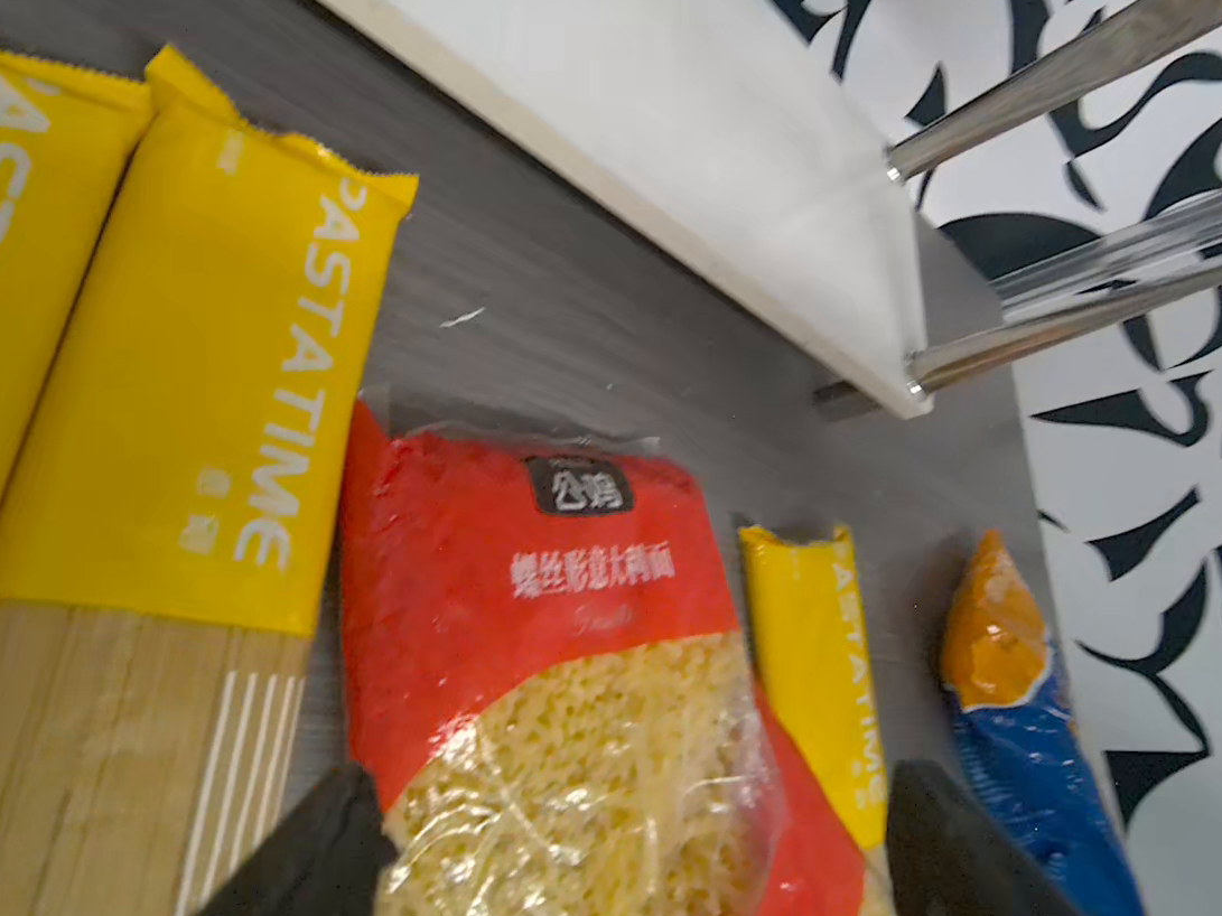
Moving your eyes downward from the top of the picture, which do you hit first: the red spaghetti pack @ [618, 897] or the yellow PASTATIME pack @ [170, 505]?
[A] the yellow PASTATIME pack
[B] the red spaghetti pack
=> [A]
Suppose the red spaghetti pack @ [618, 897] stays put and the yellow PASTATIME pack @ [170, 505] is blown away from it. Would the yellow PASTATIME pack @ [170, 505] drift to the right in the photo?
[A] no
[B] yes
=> [A]
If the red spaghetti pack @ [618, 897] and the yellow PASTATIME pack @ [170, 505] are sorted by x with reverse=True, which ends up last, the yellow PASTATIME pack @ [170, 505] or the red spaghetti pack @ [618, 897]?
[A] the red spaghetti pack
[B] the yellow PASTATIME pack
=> [B]
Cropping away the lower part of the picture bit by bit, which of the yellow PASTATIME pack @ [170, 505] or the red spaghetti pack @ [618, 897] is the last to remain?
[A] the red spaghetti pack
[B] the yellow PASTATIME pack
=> [B]
